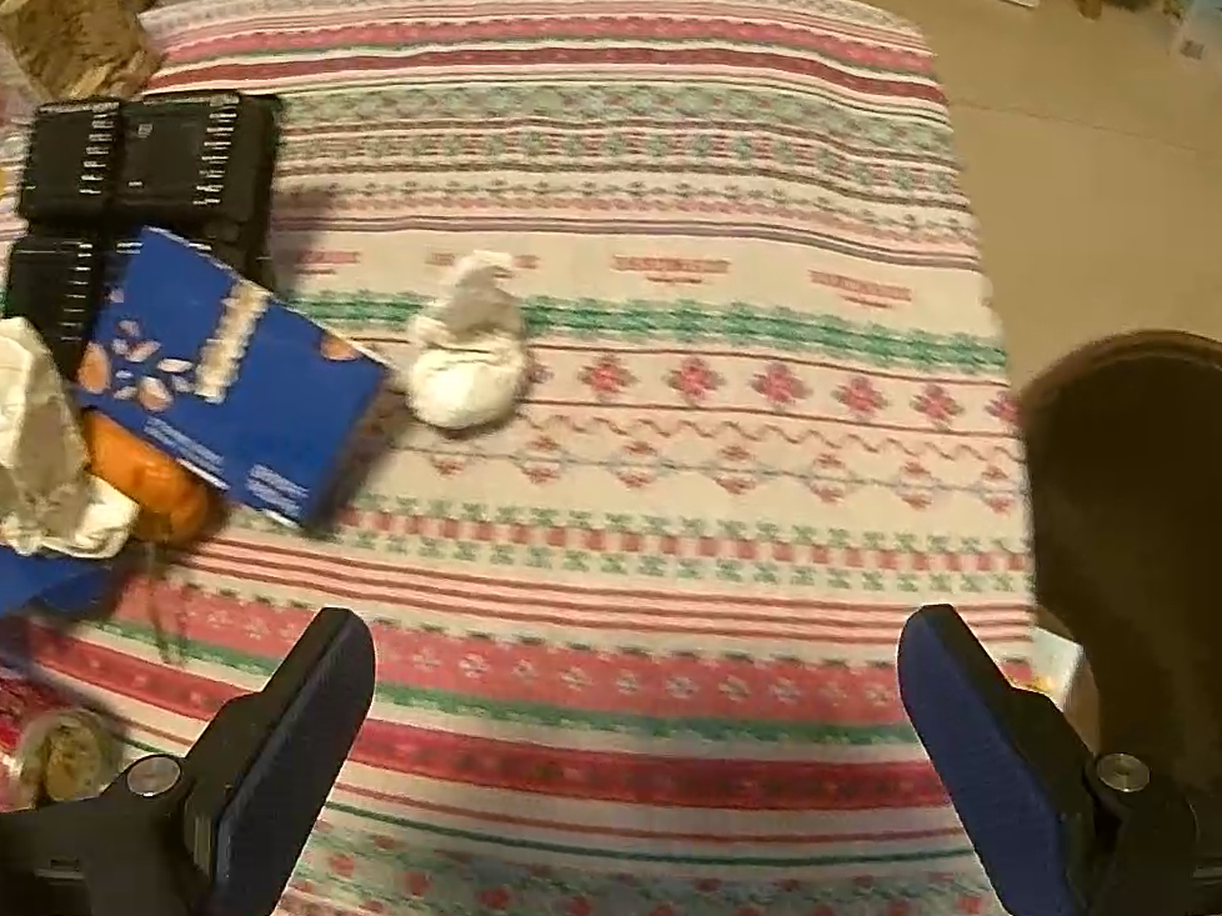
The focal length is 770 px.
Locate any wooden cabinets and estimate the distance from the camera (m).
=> not in this picture
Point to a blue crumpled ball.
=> not visible
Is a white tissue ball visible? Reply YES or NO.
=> YES
